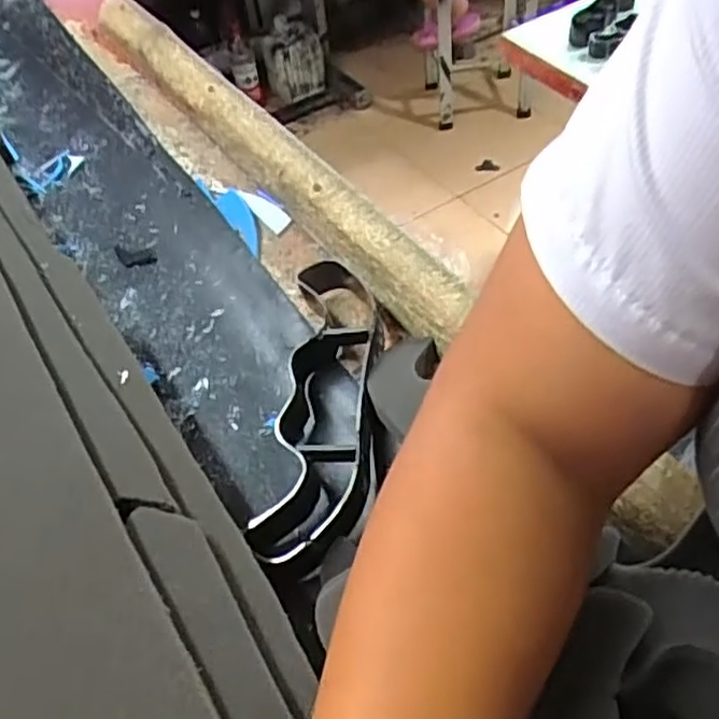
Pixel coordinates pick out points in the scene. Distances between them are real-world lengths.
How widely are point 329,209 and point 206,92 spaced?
0.205 m

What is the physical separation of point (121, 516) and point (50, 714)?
9.5 centimetres

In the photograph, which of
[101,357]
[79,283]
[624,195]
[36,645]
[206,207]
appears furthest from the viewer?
[206,207]

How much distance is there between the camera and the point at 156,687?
307 mm

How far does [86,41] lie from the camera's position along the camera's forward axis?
802 mm

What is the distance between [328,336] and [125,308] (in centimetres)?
19.6

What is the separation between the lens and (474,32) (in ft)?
8.093

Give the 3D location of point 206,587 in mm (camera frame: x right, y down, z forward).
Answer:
(-73, 108, 348)

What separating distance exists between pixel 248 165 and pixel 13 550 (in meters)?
0.396

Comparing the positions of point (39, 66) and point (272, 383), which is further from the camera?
point (39, 66)

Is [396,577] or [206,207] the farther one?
[206,207]

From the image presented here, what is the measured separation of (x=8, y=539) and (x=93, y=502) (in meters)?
0.043

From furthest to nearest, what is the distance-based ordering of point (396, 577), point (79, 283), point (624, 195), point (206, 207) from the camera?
point (206, 207)
point (79, 283)
point (396, 577)
point (624, 195)

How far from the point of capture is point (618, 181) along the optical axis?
22.1 cm

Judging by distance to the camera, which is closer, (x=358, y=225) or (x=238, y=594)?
(x=238, y=594)

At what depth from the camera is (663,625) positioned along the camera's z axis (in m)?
0.311

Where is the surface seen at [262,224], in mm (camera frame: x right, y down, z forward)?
(-80, -111, 605)

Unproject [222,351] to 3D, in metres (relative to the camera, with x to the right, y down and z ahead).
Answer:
(-0.102, -0.006, 0.545)

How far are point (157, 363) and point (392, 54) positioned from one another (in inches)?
84.98

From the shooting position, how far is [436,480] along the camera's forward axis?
26.3 centimetres

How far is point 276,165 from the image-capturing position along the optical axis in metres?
0.607

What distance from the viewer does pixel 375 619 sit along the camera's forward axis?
24.7 centimetres

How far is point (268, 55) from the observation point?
2.032 metres
